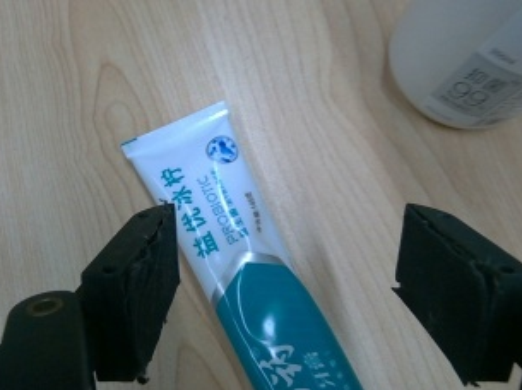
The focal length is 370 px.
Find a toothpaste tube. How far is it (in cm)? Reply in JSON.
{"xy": [187, 158], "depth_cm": 14.6}
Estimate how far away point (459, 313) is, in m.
0.075
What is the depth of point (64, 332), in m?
0.060
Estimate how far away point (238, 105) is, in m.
0.166
